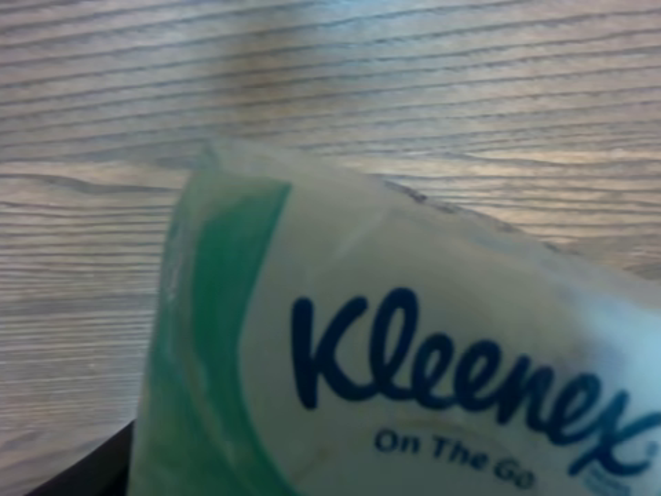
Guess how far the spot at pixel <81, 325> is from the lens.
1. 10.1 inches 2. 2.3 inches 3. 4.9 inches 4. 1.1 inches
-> 1
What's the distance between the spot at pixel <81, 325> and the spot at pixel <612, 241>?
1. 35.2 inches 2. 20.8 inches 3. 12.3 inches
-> 3
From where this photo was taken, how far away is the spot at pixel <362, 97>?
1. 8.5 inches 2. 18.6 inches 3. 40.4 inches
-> 1
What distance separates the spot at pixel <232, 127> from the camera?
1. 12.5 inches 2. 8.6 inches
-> 2
